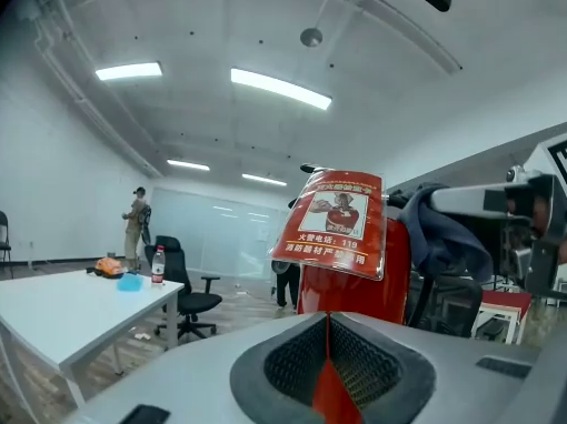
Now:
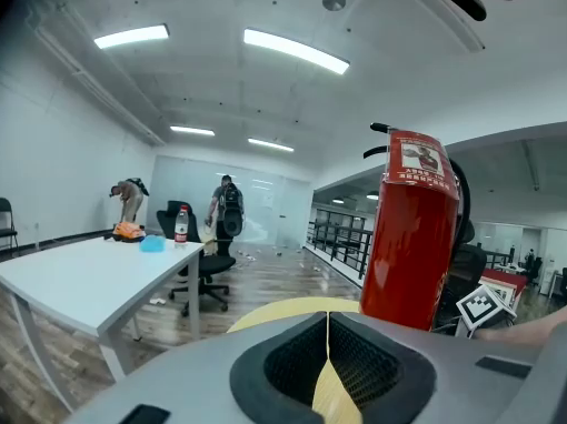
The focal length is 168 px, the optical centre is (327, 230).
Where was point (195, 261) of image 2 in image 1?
[173, 301]
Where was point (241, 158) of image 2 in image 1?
[237, 192]
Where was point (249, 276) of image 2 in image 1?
[240, 314]
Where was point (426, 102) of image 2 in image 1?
[409, 130]
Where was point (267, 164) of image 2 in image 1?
[261, 199]
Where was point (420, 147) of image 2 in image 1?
[340, 193]
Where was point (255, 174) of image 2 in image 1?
[250, 208]
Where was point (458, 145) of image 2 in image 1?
[444, 169]
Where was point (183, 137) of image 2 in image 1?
[180, 170]
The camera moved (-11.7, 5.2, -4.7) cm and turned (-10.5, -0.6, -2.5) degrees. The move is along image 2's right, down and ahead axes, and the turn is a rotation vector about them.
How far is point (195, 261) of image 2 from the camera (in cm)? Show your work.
Same point in image 1: (173, 301)
Lens distortion: too large to triangulate
Depth ≈ 86.0 cm
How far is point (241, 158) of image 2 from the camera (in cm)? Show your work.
Same point in image 1: (237, 192)
Lens distortion: too large to triangulate
Depth ≈ 477.6 cm
